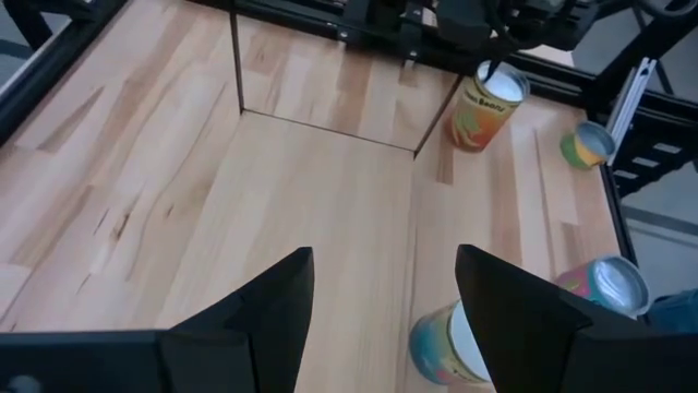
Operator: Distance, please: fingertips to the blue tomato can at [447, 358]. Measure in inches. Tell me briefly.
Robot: Around 8.0 inches to the blue tomato can at [447, 358].
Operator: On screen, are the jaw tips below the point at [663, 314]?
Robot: No.
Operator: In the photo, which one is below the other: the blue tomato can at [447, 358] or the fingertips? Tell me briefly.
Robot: In the photo, the blue tomato can at [447, 358] is below the fingertips.
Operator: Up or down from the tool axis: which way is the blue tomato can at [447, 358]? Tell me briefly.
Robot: Go down.
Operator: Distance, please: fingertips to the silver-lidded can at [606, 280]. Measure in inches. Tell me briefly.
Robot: Around 14.3 inches to the silver-lidded can at [606, 280].
